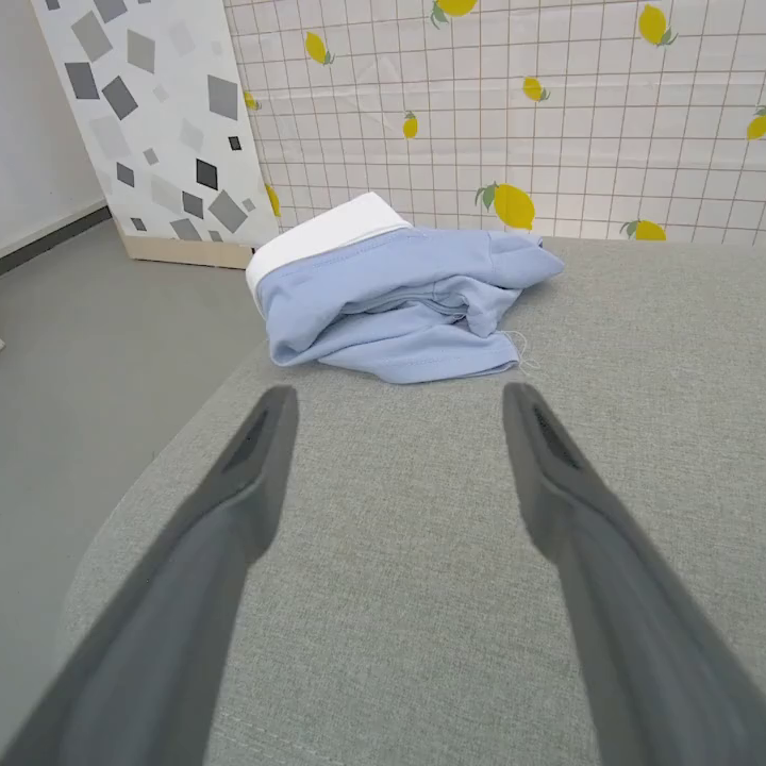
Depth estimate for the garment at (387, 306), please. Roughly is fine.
39 cm.

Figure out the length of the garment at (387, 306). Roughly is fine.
19 cm.

